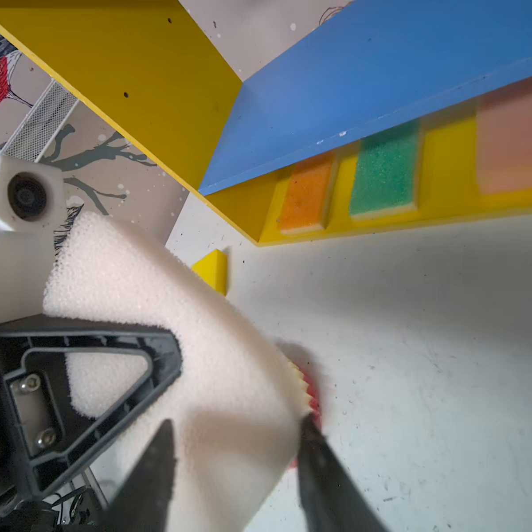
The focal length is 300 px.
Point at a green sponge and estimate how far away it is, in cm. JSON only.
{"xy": [389, 156], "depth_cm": 34.5}
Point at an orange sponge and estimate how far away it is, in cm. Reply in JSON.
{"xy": [312, 178], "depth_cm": 42.4}
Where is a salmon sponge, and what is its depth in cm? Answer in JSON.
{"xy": [235, 407], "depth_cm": 10.0}
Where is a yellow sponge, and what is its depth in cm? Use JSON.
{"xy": [212, 268], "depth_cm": 51.2}
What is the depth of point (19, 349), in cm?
12.1
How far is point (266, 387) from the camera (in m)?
0.097
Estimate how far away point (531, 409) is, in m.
0.205
